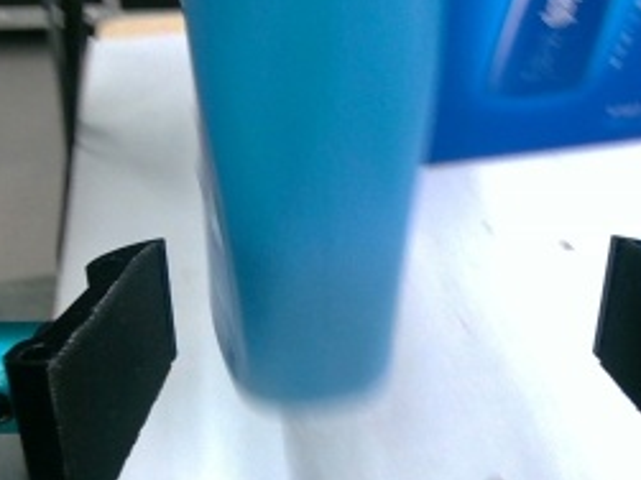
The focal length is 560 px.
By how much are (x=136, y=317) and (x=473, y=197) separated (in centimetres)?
27.2

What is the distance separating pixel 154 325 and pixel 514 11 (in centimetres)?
25.6

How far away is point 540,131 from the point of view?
339 millimetres

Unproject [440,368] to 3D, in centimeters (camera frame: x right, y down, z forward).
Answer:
(5.2, 5.6, 24.3)

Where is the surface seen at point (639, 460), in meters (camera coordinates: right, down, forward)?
(0.125, 0.087, 0.215)

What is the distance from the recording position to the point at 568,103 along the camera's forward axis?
32.8cm

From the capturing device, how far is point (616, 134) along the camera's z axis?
1.168 ft

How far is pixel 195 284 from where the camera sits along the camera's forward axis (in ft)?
0.892

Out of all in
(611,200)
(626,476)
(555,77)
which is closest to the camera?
(626,476)

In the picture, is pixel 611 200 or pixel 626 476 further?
pixel 611 200

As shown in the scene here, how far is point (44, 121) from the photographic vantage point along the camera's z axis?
1656 millimetres

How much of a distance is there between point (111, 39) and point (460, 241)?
0.343 m

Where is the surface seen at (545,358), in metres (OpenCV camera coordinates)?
(0.101, 0.053, 0.248)

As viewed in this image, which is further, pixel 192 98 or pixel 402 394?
pixel 192 98

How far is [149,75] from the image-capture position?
420mm

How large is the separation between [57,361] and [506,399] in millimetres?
207

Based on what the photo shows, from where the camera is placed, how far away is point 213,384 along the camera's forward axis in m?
0.233

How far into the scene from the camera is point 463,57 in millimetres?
288

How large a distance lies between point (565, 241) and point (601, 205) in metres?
0.046

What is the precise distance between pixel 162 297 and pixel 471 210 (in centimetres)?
25.1

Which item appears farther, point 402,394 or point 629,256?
point 402,394

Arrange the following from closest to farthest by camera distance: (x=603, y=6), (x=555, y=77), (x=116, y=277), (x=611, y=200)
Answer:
(x=116, y=277)
(x=603, y=6)
(x=555, y=77)
(x=611, y=200)

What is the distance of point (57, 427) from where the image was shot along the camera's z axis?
65 mm
